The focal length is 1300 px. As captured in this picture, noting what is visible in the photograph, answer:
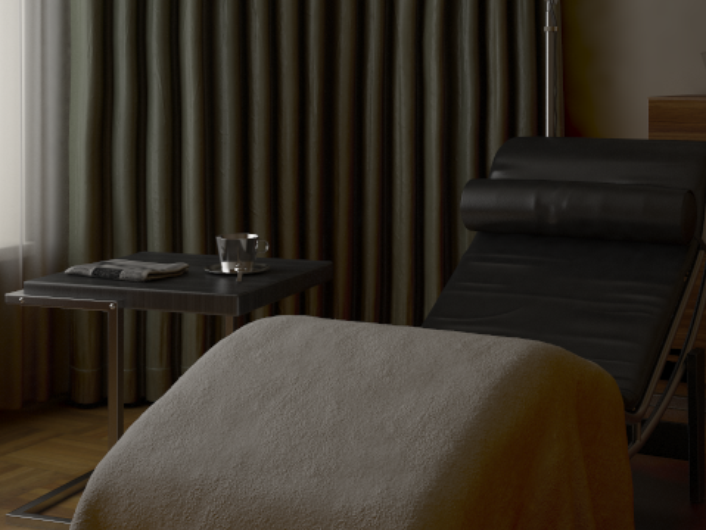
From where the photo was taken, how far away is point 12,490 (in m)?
3.15

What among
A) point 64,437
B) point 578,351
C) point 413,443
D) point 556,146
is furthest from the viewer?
point 64,437

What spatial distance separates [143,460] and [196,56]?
1872mm

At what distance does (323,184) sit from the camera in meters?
3.98

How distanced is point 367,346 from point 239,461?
1.11 ft

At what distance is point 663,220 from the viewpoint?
296 centimetres

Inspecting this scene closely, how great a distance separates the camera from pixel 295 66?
386cm

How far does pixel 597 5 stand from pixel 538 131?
48cm

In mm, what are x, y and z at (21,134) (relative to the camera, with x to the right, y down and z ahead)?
(-914, -361, 3611)

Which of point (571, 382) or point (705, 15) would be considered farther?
point (705, 15)

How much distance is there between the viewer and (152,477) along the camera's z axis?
2.08 metres

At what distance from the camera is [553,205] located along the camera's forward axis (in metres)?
3.09

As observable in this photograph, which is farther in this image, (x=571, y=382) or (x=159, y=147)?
(x=159, y=147)

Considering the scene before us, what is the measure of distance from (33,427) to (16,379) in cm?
14

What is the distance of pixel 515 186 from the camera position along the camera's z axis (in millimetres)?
3158

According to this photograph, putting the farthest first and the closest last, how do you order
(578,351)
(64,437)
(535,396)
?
(64,437) → (578,351) → (535,396)

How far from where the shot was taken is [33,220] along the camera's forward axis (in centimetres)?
374

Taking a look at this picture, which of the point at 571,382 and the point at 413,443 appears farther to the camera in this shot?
the point at 571,382

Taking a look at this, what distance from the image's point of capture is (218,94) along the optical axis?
3.81 m

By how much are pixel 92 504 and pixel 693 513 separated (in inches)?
56.7

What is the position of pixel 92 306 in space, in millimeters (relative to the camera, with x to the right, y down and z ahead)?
(-544, 83, 2786)

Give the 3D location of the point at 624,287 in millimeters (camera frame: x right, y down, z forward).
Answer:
(614, 51, 2968)

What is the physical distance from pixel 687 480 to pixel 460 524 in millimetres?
1425
